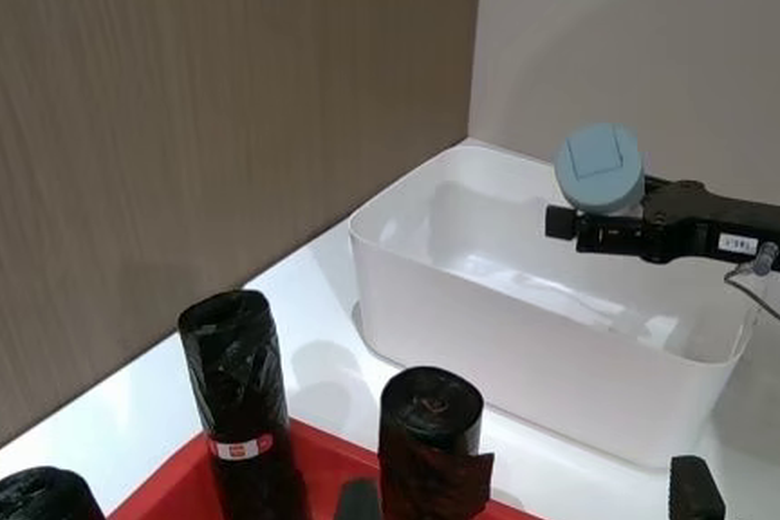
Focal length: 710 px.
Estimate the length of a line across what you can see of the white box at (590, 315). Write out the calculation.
Real size ≈ 28.5 cm
Edges: (356, 211), (729, 377)
Apparent size = √((729 − 356)² + (377 − 211)²) = 408 px
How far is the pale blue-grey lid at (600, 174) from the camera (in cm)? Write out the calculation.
Real size ≈ 5.2 cm
Edges: (585, 127), (613, 211)
Apparent size = √((613 − 585)² + (211 − 127)²) = 89 px
Distance from the camera = focal length × real size ÷ apparent size = 710 × 5.2 ÷ 89 = 41.5 cm
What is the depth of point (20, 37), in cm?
39.0
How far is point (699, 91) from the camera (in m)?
0.743
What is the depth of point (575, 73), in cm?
80.1
